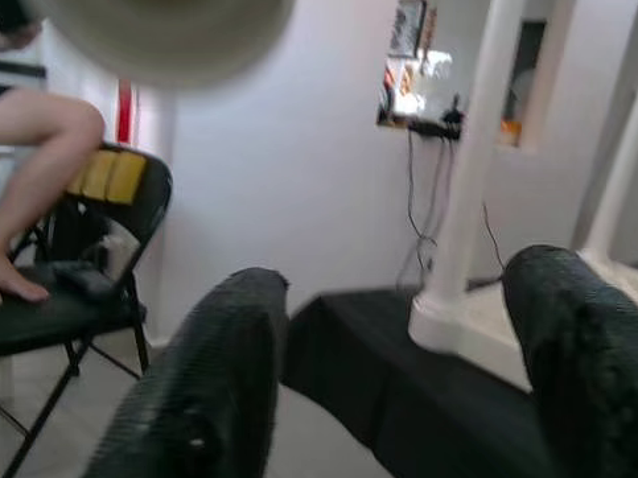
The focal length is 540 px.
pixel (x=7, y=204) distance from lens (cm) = 124.4
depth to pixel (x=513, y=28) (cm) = 53.1
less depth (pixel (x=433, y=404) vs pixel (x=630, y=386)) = pixel (x=630, y=386)
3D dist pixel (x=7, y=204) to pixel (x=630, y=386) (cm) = 139.7
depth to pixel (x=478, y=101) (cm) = 55.1
